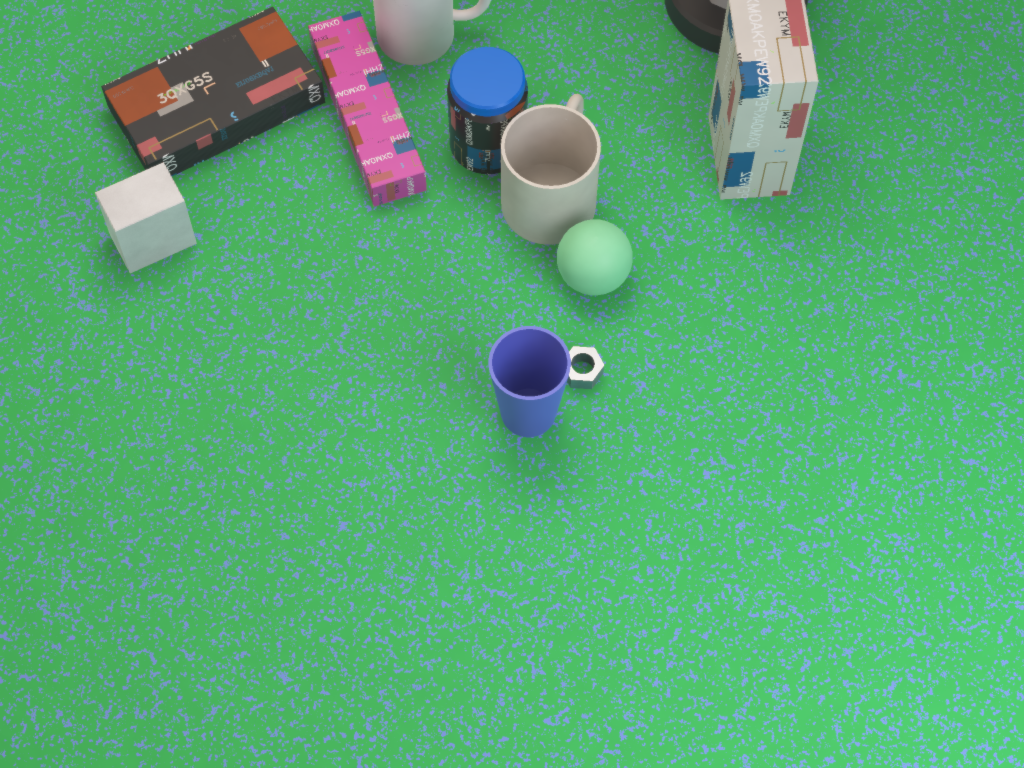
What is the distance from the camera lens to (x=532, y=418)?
5.348ft

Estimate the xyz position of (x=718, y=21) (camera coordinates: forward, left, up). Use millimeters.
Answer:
(1824, -193, 339)

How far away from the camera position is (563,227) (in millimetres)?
1736

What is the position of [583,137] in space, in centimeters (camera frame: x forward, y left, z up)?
(172.9, -6.3, 21.8)

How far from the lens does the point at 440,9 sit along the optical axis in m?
1.785

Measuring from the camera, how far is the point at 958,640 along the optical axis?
159.9 centimetres

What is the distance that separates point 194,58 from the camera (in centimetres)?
180.3

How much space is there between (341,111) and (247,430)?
315 millimetres

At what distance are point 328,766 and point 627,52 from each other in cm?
73.2

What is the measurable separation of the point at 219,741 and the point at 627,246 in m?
0.543

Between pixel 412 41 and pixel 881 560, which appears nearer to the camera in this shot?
pixel 881 560

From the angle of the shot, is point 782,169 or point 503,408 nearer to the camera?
point 503,408

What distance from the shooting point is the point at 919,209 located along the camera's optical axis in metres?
1.777

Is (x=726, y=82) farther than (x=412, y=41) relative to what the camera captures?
No

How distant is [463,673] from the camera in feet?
5.202

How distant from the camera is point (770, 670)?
1588 mm

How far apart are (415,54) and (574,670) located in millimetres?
609
